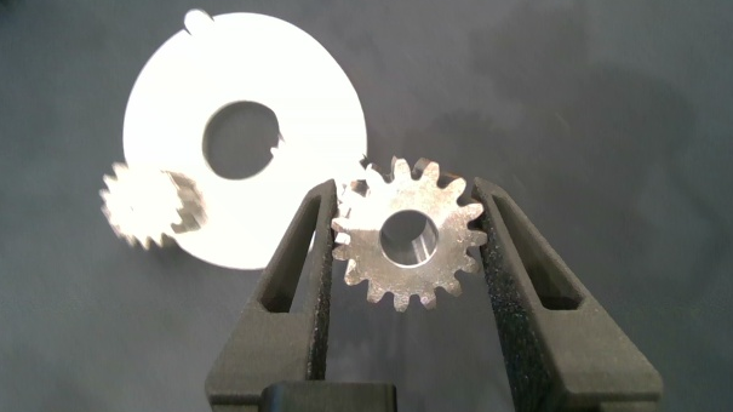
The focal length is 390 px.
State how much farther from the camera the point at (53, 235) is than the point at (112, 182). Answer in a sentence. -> My estimate is 40mm.
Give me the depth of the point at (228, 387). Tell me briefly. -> Roughly 63mm from the viewpoint.
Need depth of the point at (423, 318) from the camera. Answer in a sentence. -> It's 219mm away.
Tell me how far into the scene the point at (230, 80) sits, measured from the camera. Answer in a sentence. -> It's roughly 220mm from the lens.
